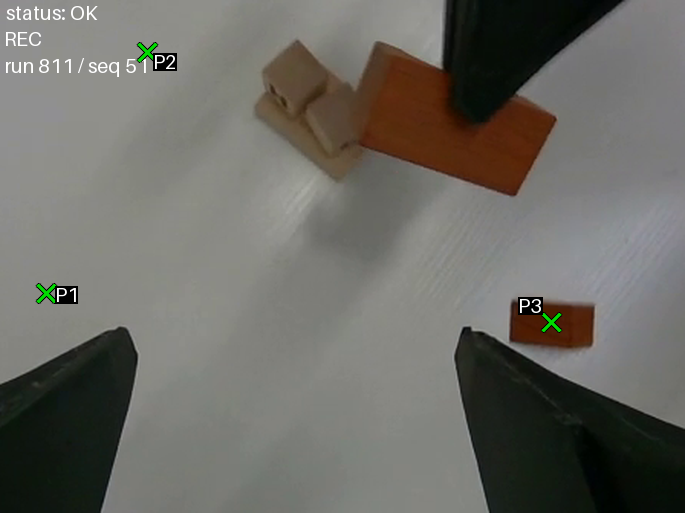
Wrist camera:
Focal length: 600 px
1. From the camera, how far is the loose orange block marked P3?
39.3 centimetres
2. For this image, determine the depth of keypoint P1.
38.2 centimetres
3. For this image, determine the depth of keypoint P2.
39.5 centimetres
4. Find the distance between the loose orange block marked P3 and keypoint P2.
32.0 centimetres
